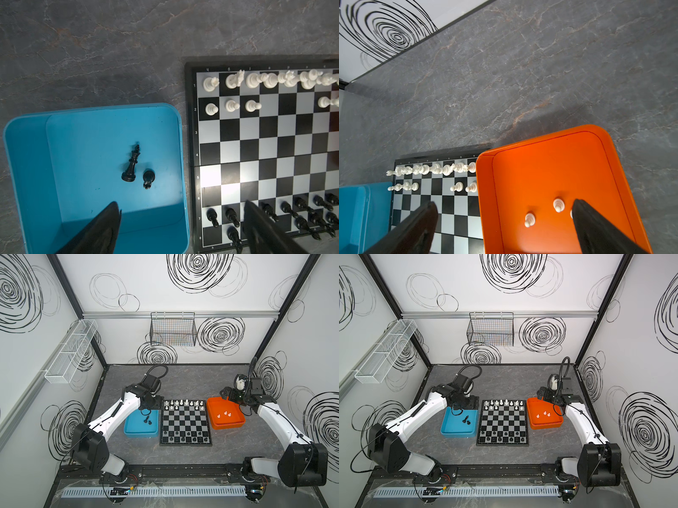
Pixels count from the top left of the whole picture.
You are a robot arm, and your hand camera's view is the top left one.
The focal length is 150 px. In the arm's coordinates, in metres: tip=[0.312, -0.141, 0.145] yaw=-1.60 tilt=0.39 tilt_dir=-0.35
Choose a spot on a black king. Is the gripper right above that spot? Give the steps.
Black king: at (132, 163)
Where the gripper would land: (169, 150)
Error right in the picture ≈ -0.054 m
Error up in the picture ≈ -0.014 m
Picture right, in the arm's axes = (cos(yaw), sin(yaw)) = (cos(-1.60), sin(-1.60)) = (-0.029, -1.000)
Picture up, in the arm's axes = (-sin(yaw), cos(yaw)) = (1.000, -0.029)
Move = error right × picture right + error up × picture up = -0.054 × (-0.029, -1.000) + (-0.014) × (1.000, -0.029) = (-0.012, 0.054) m
Goal = tip + move = (0.312, -0.141) + (-0.012, 0.054) = (0.300, -0.087) m
Length of the move = √((-0.012)² + 0.054²) = 0.055 m
Lined up (within 0.02 m)? 0.055 ≥ 0.02, so no
